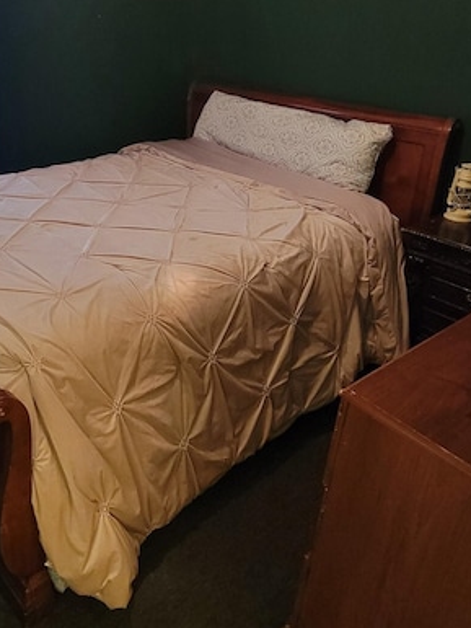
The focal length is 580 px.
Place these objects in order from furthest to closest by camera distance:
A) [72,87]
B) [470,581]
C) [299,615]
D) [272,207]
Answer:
[72,87]
[272,207]
[299,615]
[470,581]

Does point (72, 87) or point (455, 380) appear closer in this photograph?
point (455, 380)

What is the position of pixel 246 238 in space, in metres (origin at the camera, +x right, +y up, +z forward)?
(0.03, 0.29, 2.17)

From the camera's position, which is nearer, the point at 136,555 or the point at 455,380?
the point at 455,380

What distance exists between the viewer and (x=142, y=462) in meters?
1.68

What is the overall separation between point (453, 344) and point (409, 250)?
1.49m

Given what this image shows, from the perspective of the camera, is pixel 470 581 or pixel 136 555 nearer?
pixel 470 581

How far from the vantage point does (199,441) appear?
1.85 meters

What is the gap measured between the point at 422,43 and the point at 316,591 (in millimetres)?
2454

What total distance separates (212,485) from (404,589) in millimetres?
1029

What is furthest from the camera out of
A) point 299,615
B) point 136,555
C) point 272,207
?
point 272,207

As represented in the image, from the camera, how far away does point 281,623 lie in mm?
1789

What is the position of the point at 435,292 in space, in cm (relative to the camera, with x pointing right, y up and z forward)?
(84, 12, 270)

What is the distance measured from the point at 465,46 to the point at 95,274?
2.00 meters

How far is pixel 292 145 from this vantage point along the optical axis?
9.67ft

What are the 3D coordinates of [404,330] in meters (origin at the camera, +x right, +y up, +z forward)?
(0.70, -0.04, 2.67)

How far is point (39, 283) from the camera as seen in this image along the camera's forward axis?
5.73 feet

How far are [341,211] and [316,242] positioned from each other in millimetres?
307

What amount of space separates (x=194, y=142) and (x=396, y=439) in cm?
257

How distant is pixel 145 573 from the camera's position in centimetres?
185

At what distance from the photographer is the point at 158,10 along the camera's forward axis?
3367mm

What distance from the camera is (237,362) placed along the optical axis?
1.95 meters

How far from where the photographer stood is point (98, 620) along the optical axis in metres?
1.70
